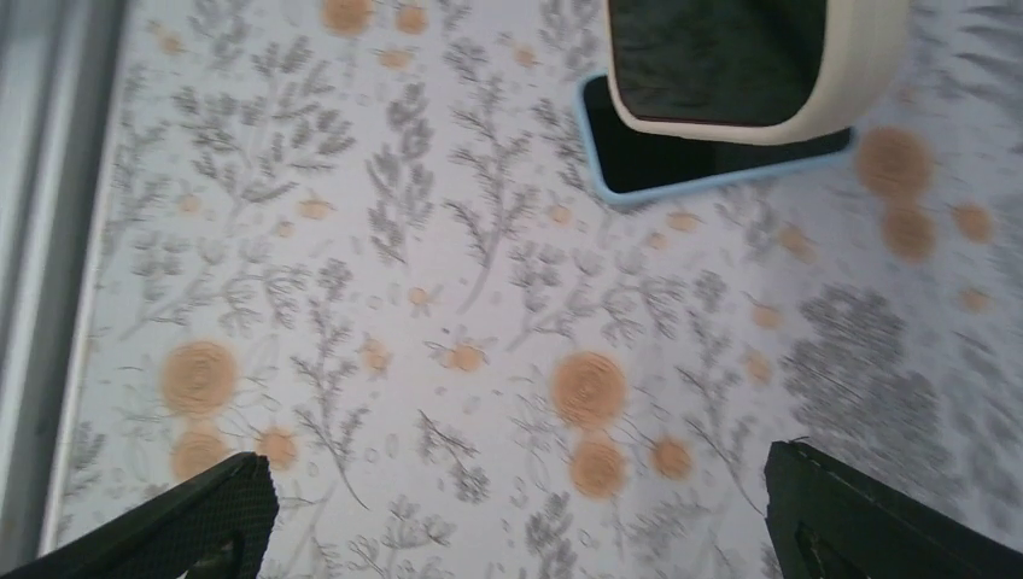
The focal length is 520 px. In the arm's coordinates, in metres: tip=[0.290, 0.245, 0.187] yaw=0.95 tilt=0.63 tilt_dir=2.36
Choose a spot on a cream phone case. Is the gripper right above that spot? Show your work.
Cream phone case: pixel (864, 29)
Spot straight below the gripper: (491, 419)
Error right in the picture ≈ 0.040 m
Error up in the picture ≈ 0.061 m
Picture right, in the arm's axes = (cos(yaw), sin(yaw)) = (cos(0.95), sin(0.95)) = (0.582, 0.813)
Picture up, in the arm's axes = (-sin(yaw), cos(yaw)) = (-0.813, 0.582)
Move = error right × picture right + error up × picture up = 0.040 × (0.582, 0.813) + 0.061 × (-0.813, 0.582) = (-0.026, 0.068) m
Target = tip + move = (0.290, 0.245) + (-0.026, 0.068) = (0.264, 0.313) m
Length of the move = √((-0.026)² + 0.068²) = 0.073 m
Lined up (within 0.02 m)? 0.073 ≥ 0.02, so no
